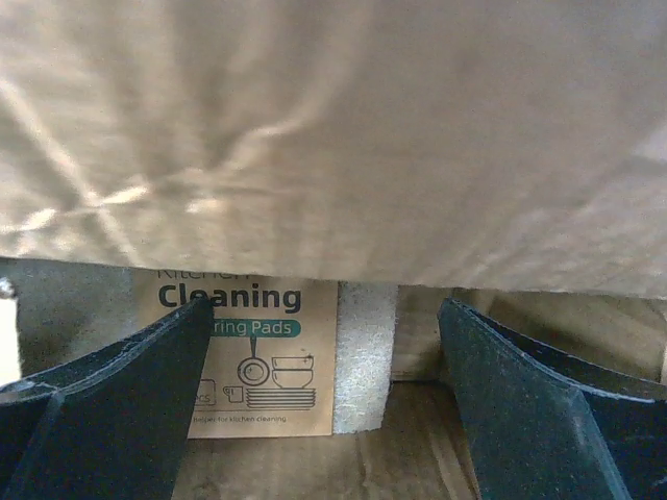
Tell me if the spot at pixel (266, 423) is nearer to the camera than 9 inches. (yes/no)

yes

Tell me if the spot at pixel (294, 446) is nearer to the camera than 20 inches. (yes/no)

yes

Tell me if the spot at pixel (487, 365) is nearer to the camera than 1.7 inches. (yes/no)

no

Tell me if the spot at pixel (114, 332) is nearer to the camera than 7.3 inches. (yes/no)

yes

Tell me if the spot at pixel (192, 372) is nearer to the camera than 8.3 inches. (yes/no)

yes

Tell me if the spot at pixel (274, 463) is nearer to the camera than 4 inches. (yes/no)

no

